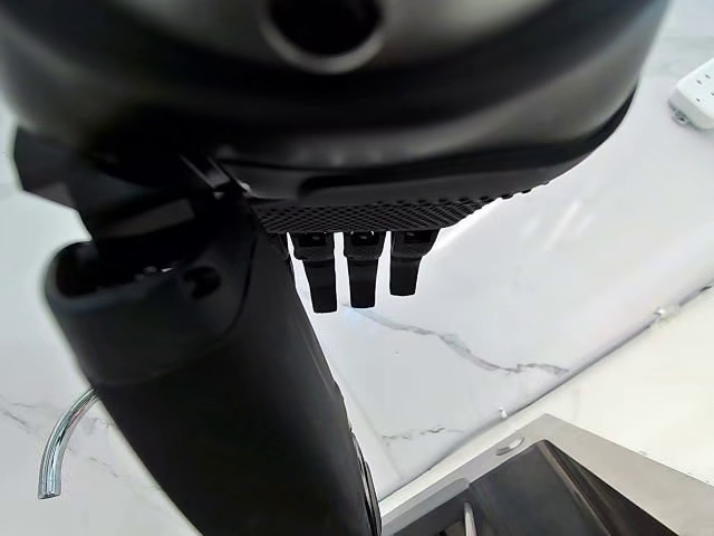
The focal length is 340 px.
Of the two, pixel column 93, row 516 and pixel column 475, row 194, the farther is pixel column 93, row 516.
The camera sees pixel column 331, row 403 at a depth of 3.1 inches.
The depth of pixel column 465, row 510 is 10.1 inches.
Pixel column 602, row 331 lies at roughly 15.9 inches from the camera.
